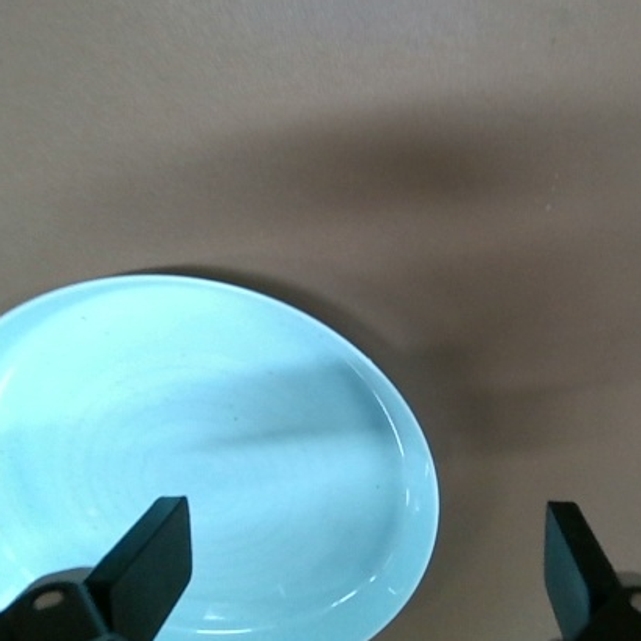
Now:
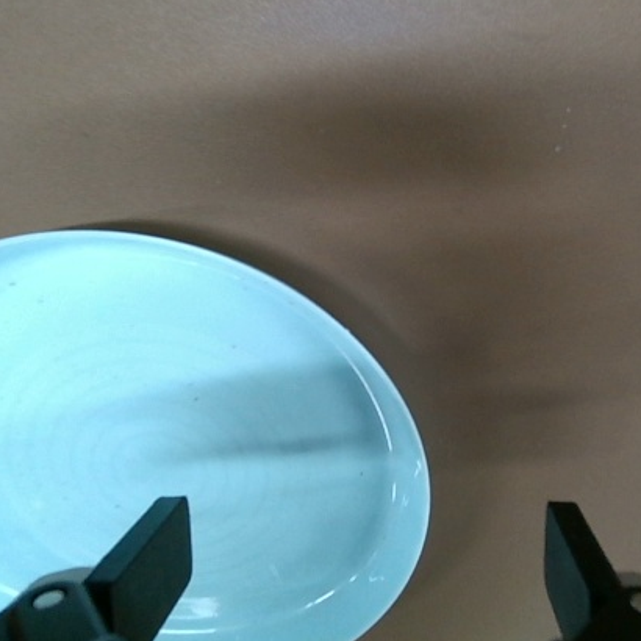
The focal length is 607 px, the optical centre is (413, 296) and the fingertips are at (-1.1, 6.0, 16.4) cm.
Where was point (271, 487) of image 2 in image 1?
[297, 496]
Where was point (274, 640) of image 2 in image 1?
[298, 639]
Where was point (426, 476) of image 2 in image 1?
[435, 482]
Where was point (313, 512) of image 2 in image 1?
[334, 521]
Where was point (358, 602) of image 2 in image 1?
[375, 605]
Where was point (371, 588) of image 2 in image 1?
[387, 593]
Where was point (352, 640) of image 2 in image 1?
[368, 638]
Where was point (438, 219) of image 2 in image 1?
[443, 248]
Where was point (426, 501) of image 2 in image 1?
[435, 504]
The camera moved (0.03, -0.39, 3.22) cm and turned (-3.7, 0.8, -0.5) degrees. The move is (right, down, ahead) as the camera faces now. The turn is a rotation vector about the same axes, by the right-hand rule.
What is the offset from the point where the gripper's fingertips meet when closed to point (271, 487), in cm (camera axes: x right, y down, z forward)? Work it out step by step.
Same point in image 1: (297, 496)
Lens distortion: small
With the camera's turn undone = (297, 496) rotated by (3.7, -0.8, 0.5) degrees = (289, 453)
Parallax in y = 453 − 487 = -34 px
Pixels from centre = 453 − 296 = 157 px
Depth = (focal length × move down − pixels from centre × move ahead) / parallax = (607 × (-0.39) − 157 × 3.22) / (-34) = (-236.73 − 505.54) / (-34) = -742.27 / (-34) = 21.8 cm
Right of the camera = (x − centre x) × depth / focal length = (271 − 413) × 21.8 / 607 = -5.1 cm
Down from the camera = (y − centre y) × depth / focal length = (487 − 296) × 21.8 / 607 = 6.9 cm
Offset = (right, down, depth) − fingertips = (-5.1, 6.9, 21.8) − (-1.1, 6.0, 16.4) = (-4.0, 0.9, 5.4) cm
If I closed now, would that point be between the fingertips? no
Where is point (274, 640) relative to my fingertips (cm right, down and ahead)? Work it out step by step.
Same point in image 1: (298, 639)
Lens distortion: small
With the camera's turn undone = (298, 639) rotated by (3.7, -0.8, 0.5) degrees = (290, 589)
Parallax in y = 589 − 640 = -51 px
Pixels from centre = 589 − 296 = 293 px
Depth = (focal length × move down − pixels from centre × move ahead) / parallax = (607 × (-0.39) − 293 × 3.22) / (-51) = (-236.73 − 943.46) / (-51) = -1180.19 / (-51) = 23.1 cm
Right of the camera ≈ -5.4 cm
Down from the camera ≈ 13.2 cm
Offset = (right, down, depth) − fingertips = (-5.4, 13.2, 23.1) − (-1.1, 6.0, 16.4) = (-4.3, 7.2, 6.7) cm
If I closed now, would that point be between the fingertips? no
